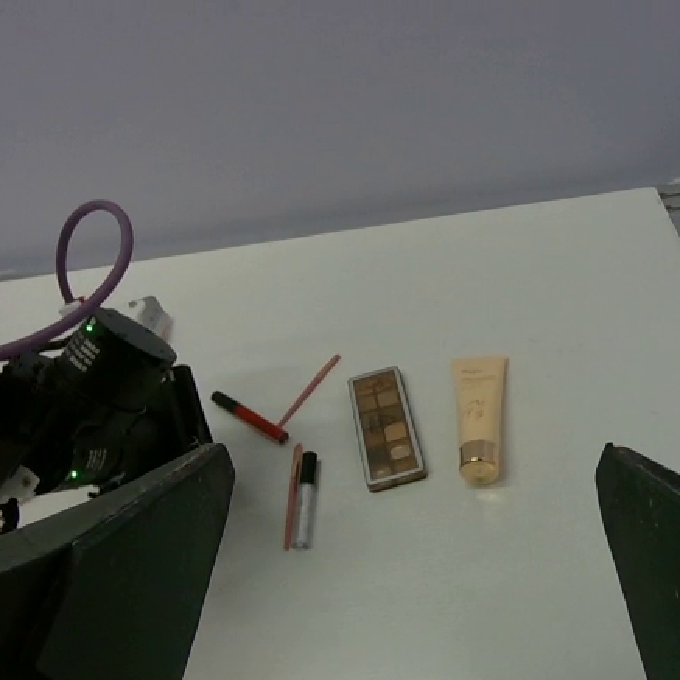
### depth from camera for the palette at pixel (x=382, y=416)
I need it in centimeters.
~56.5 cm

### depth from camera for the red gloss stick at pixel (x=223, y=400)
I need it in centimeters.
~60.9 cm

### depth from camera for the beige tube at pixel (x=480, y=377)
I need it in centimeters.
~56.3 cm

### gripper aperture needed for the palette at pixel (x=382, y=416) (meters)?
~0.049 m

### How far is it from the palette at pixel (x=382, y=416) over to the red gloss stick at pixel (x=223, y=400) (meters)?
~0.166 m

